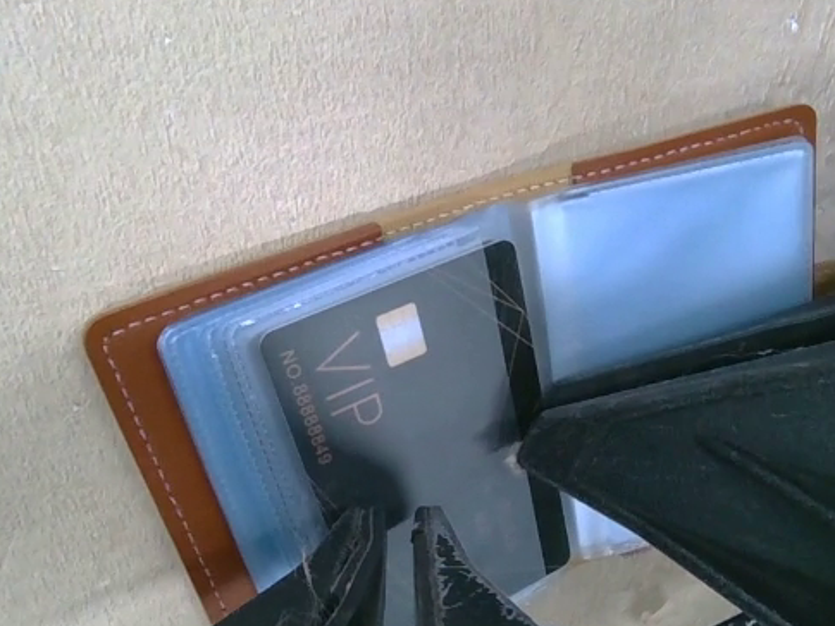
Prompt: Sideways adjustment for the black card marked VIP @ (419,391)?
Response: 4mm to the right

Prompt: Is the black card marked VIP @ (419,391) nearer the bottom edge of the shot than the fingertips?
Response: no

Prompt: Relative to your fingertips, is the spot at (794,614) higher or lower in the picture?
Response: lower

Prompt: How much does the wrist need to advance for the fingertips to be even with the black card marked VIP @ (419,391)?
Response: approximately 19mm

